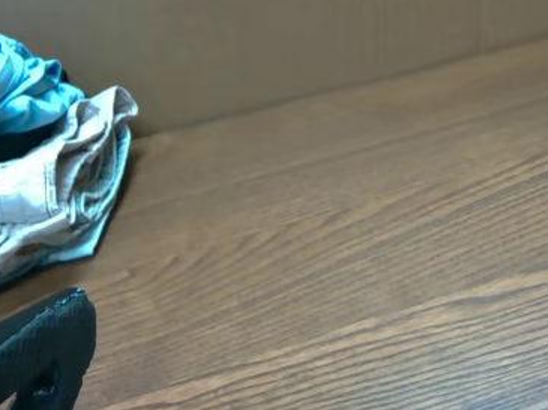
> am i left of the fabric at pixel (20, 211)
Nope
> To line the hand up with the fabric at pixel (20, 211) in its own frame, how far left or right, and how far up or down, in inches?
Go 8.7 inches left and 4.8 inches down.
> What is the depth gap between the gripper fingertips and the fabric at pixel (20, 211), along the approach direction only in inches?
8.5 inches from the fingertips.
